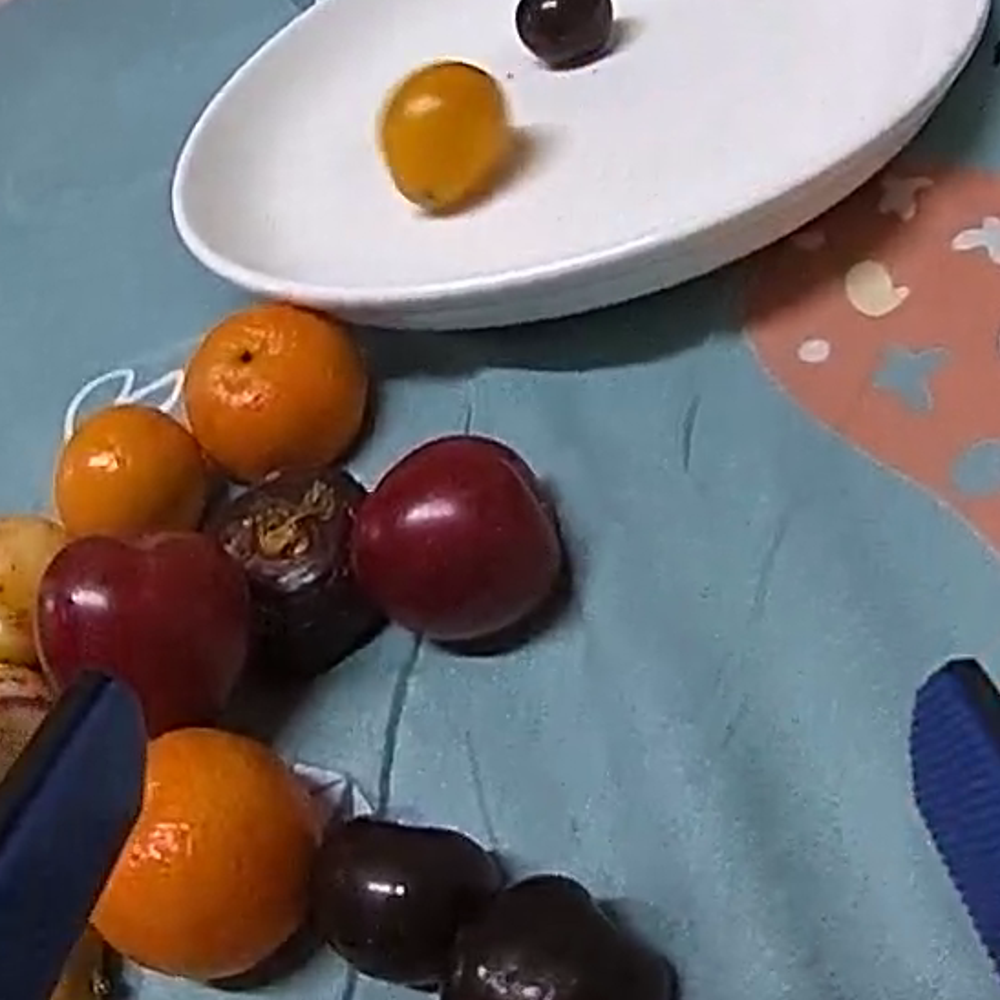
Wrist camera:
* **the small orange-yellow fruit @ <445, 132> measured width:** 4 cm.
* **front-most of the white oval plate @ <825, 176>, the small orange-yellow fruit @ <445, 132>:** The white oval plate.
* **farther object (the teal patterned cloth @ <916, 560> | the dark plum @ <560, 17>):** The dark plum.
